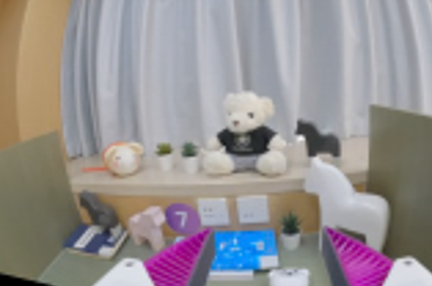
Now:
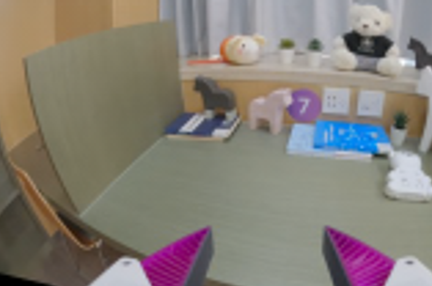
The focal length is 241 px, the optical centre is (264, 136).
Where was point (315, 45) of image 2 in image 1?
[188, 150]
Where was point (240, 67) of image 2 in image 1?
[120, 180]
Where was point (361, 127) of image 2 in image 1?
[247, 236]
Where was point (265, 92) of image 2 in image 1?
[141, 208]
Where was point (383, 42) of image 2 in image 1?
[264, 135]
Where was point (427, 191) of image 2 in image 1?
out of view
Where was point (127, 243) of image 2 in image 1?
out of view
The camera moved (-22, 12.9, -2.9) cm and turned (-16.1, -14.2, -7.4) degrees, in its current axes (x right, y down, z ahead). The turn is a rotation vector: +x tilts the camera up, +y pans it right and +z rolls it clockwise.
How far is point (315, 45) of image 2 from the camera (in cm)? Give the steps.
Match in image 1: (188, 150)
Lens distortion: too large to triangulate
Depth by eye ≈ 78.2 cm
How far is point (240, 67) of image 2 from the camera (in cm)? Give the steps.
Match in image 1: (120, 180)
Lens distortion: too large to triangulate
Depth by eye ≈ 82.2 cm
